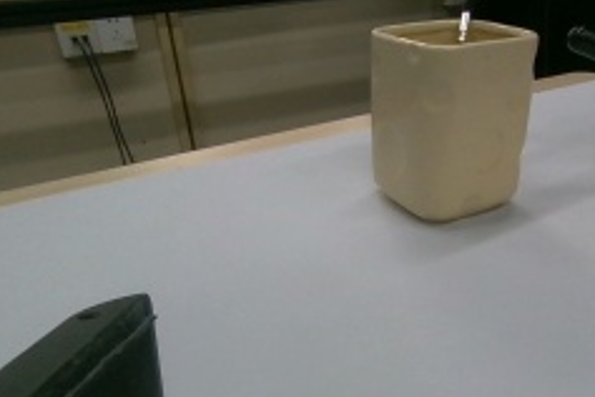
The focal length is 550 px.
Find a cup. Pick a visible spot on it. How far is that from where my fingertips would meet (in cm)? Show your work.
Where the fingertips would meet: pixel (403, 315), depth ≈ 11.4 cm
Cup: pixel (450, 84), depth ≈ 29.7 cm
Forward = object depth − fingertip depth = 29.7 − 11.4 = 18.3 cm
Right of the fingertips ≈ 4.1 cm
Down from the fingertips ≈ -11.4 cm
Total distance = √(forward² + right² + down²) = √(18.3² + 4.1² + (-11.4)²) = 21.9 cm
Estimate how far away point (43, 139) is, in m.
1.303
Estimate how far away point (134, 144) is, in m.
1.427
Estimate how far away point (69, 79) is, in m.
1.275
